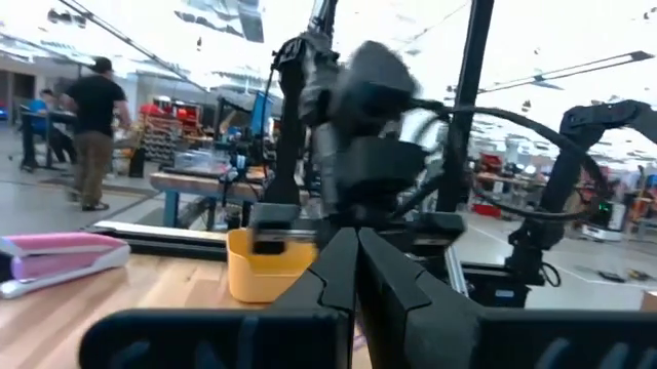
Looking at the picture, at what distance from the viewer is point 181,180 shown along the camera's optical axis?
163.4 cm

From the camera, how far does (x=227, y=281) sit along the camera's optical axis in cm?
57.5

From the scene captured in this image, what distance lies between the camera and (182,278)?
0.563 m

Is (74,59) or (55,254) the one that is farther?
(74,59)

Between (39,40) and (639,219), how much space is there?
27.739ft

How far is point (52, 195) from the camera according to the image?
3.842 m

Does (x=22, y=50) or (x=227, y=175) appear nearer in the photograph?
(x=227, y=175)

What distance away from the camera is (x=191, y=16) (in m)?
4.281

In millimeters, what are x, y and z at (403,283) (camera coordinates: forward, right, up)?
(68, 15, -20)

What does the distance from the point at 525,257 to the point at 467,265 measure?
13.0cm

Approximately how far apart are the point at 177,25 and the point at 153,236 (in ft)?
15.335

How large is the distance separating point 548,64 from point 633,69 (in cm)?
84.7

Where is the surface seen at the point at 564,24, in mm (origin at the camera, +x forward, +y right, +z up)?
(3498, 2482, 1738)

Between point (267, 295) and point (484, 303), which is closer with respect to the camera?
point (267, 295)

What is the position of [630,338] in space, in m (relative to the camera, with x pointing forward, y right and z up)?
(0.036, 0.033, -0.017)

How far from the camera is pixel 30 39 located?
4.427 m

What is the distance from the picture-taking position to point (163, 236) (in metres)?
0.709

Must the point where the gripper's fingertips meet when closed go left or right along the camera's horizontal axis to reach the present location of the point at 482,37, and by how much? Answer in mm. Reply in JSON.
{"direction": "right", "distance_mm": 301}

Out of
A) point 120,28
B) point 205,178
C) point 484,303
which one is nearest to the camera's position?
point 484,303

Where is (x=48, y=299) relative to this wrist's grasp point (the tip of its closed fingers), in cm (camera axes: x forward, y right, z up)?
(33.1, -38.8, -13.2)

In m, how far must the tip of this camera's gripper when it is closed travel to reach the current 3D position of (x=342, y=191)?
0.165

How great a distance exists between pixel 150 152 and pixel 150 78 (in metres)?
1.035

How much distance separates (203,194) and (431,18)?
3.524 meters

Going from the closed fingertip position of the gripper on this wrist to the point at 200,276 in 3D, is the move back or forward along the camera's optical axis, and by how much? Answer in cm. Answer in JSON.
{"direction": "forward", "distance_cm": 47.3}

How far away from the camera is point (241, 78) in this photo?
4733 mm

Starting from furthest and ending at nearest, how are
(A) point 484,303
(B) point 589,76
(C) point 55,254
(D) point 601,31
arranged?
(B) point 589,76 → (D) point 601,31 → (A) point 484,303 → (C) point 55,254

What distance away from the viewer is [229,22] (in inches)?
167.56
